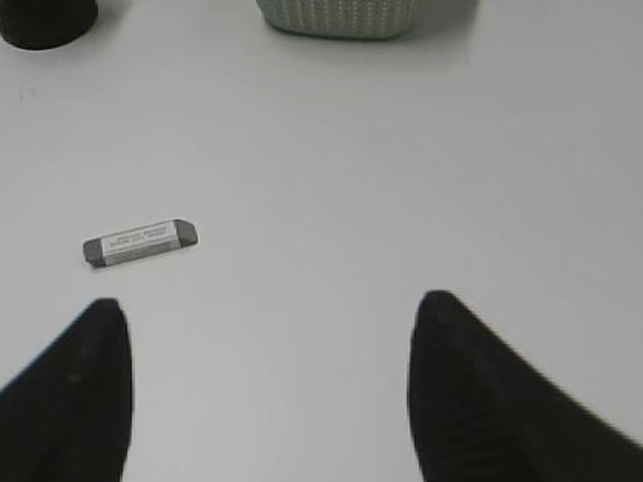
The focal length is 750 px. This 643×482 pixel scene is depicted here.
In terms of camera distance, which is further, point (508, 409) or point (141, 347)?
point (141, 347)

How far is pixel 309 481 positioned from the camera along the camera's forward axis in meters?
0.356

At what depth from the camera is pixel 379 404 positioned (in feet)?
1.238

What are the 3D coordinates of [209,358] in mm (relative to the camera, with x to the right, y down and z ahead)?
(-59, 61, 394)

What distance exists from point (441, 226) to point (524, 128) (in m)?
0.098

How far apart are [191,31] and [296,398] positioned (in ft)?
1.006

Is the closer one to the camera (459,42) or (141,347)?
(141,347)

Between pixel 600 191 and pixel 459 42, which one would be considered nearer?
pixel 600 191

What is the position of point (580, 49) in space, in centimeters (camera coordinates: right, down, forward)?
(17.9, -13.3, 52.8)

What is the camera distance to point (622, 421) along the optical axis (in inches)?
14.61

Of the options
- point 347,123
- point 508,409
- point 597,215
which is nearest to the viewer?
point 508,409

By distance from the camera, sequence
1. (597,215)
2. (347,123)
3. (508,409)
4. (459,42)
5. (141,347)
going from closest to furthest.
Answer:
(508,409)
(141,347)
(597,215)
(347,123)
(459,42)

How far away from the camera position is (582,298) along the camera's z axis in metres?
0.411

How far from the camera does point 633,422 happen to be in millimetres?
371

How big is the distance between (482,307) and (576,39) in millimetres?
237

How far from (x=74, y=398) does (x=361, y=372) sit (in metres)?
0.306

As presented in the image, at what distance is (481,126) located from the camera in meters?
0.489

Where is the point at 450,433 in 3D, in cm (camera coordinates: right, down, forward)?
(1.7, 2.5, 10.3)

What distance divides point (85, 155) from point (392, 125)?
0.663ft

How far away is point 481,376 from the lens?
9.4 cm

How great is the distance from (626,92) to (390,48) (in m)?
0.159

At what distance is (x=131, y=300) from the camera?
0.418 metres

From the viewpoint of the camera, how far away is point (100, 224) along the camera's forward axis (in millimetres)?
450
